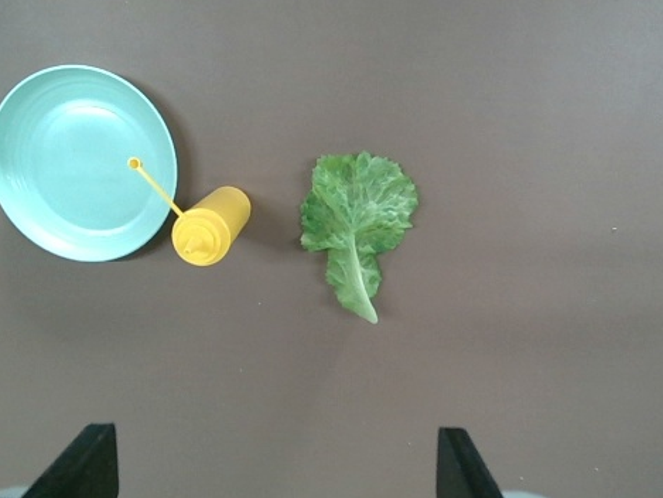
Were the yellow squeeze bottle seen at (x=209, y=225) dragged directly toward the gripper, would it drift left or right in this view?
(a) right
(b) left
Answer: a
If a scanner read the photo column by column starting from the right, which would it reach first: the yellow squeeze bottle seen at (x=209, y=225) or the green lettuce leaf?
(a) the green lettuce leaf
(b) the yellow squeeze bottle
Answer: a
